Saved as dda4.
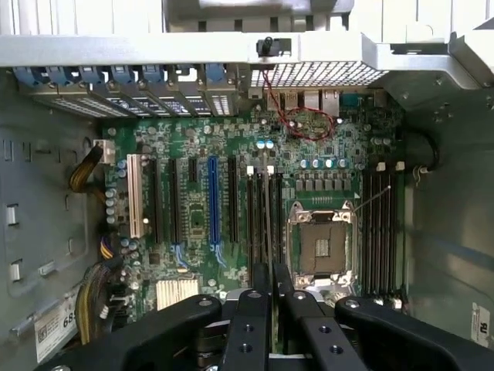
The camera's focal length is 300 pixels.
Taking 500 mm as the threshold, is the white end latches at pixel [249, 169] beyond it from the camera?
No.
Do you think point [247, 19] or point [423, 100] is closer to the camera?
I'd say point [423, 100].
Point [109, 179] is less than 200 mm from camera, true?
No.
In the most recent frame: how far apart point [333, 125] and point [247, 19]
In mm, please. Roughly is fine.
I get 151 mm.
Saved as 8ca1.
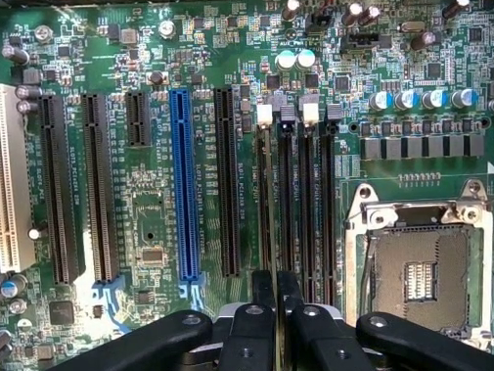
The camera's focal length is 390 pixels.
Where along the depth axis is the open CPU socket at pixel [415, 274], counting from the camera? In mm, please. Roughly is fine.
Somewhere near 198 mm.
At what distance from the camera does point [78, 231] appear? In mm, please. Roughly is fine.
It's about 190 mm away.
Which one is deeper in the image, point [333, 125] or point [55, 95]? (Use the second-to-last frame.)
I think point [333, 125].
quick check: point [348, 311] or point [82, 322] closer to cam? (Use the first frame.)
Point [348, 311], I think.
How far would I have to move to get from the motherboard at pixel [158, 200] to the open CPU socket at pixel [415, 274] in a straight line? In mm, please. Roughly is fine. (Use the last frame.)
approx 136 mm
